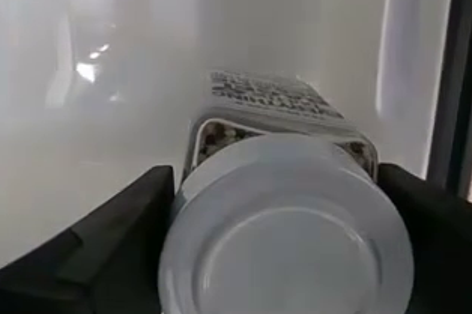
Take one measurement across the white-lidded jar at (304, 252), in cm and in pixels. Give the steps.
True size ≈ 4.4 cm
Opposite edges: (163, 252), (411, 252)
Apparent size = 411 - 163 = 248 px
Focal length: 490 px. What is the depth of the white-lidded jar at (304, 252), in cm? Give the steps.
Distance from the camera = focal length · true size / apparent size = 490 · 4.4 / 248 = 8.7 cm
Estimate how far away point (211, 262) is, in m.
0.084
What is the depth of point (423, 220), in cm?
8.2
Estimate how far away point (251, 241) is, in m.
0.084
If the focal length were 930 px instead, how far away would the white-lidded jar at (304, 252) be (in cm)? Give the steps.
Distance from the camera = focal length · true size / apparent size = 930 · 4.4 / 248 = 16.5 cm
